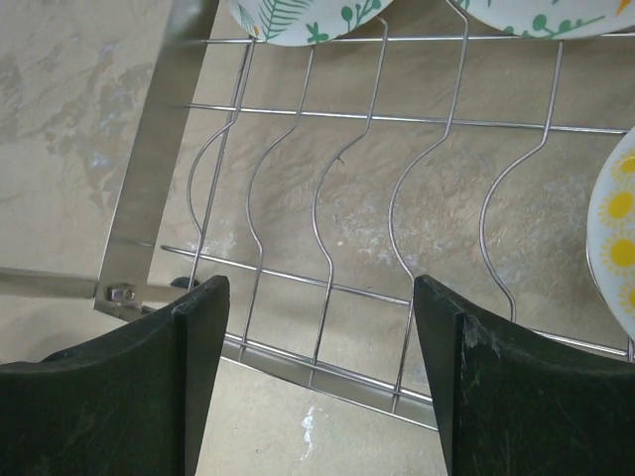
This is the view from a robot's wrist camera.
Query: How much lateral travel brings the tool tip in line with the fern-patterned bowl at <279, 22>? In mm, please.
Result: 21 mm left
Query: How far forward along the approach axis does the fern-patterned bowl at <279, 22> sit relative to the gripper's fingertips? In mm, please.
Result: 127 mm
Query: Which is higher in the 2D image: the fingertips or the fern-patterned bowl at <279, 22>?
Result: the fern-patterned bowl at <279, 22>
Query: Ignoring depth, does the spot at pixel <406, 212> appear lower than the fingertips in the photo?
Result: no
